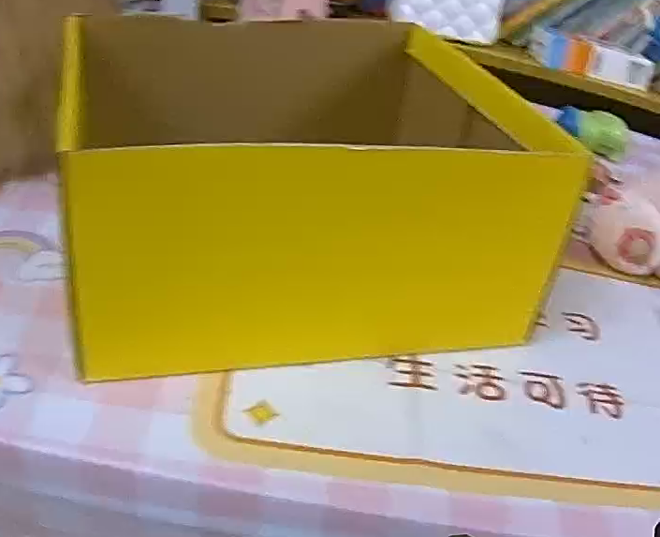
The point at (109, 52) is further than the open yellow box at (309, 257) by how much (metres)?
0.124 metres
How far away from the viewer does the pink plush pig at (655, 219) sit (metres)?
0.458 metres
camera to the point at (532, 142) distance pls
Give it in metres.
0.367 metres
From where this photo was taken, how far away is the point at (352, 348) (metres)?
0.349 metres
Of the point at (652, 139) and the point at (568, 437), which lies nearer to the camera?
the point at (568, 437)
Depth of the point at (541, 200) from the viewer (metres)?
0.328 metres
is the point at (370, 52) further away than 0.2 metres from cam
yes
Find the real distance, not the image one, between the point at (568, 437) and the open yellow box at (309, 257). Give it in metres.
0.161 metres
